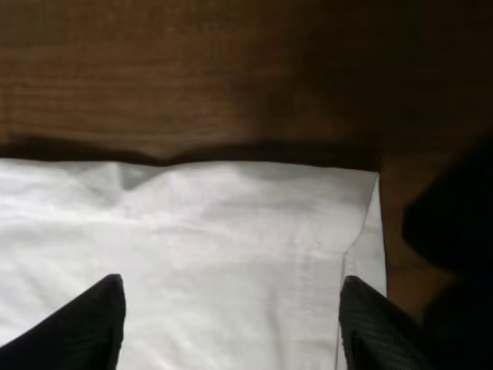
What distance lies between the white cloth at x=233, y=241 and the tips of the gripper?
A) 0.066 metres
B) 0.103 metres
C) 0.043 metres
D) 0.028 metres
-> A
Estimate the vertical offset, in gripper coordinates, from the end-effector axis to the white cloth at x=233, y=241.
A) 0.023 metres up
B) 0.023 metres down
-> B
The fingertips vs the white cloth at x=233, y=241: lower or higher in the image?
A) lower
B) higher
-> A
